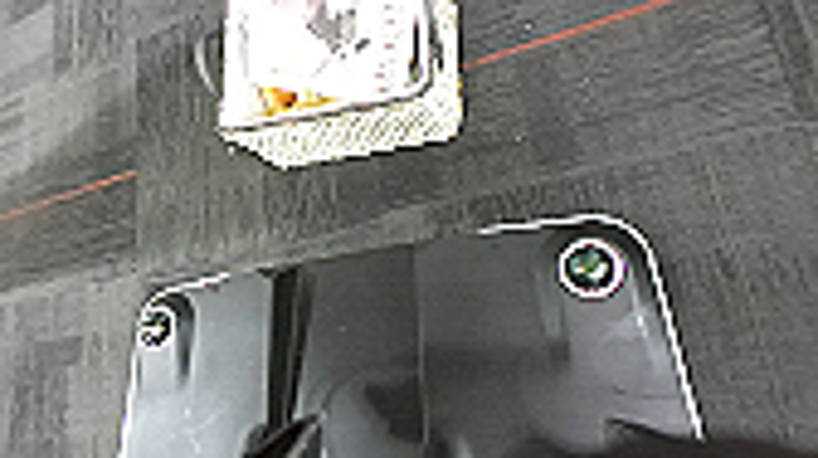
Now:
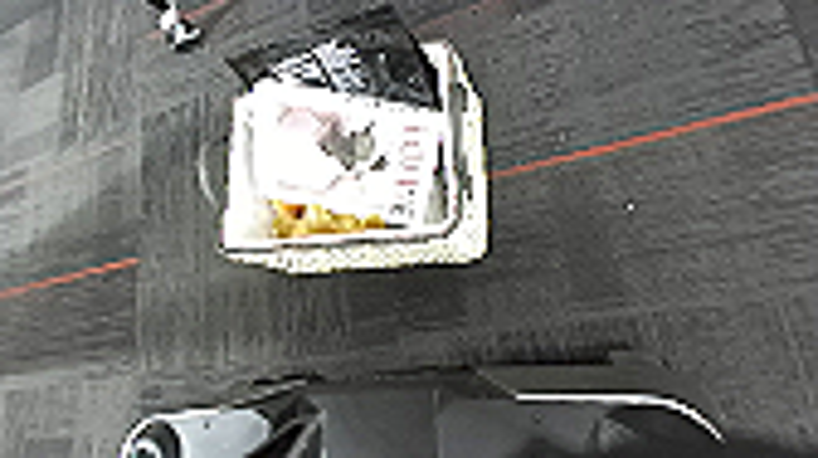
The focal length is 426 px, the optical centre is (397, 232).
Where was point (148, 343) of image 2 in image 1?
[150, 244]
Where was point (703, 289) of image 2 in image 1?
[643, 145]
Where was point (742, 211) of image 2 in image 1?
[678, 78]
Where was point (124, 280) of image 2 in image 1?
[123, 191]
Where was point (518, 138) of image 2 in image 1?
[488, 31]
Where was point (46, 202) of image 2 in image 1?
[43, 127]
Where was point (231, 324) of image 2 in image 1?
[228, 218]
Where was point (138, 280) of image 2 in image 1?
[138, 189]
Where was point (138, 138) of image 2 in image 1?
[133, 60]
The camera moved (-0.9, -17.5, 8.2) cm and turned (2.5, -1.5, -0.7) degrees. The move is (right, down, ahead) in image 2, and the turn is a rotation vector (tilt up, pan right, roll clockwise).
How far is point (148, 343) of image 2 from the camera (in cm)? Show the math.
In image 1: (150, 244)
Lens distortion: small
With the camera's turn undone = (150, 244) rotated by (-2.5, 1.5, 0.7) degrees = (164, 259)
Disparity in y = 259 − 343 = -84 px
Pixels from centre = 259 − 232 = 27 px
Depth = (focal length × move down − pixels from centre × move ahead) ÷ disparity = (426 × (-17.5) − 27 × 8.2) ÷ (-84) = (-7455 − 221.4) ÷ (-84) = -7676.4 ÷ (-84) = 91.4 cm
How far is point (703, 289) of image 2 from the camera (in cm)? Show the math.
In image 1: (643, 145)
Lens distortion: small
With the camera's turn undone = (643, 145) rotated by (-2.5, 1.5, 0.7) degrees = (657, 166)
Disparity in y = 166 − 289 = -123 px
Pixels from centre = 166 − 232 = -66 px
Depth = (focal length × move down − pixels from centre × move ahead) ÷ disparity = (426 × (-17.5) − (-66) × 8.2) ÷ (-123) = (-7455 − (-541.2)) ÷ (-123) = -6913.8 ÷ (-123) = 56.2 cm
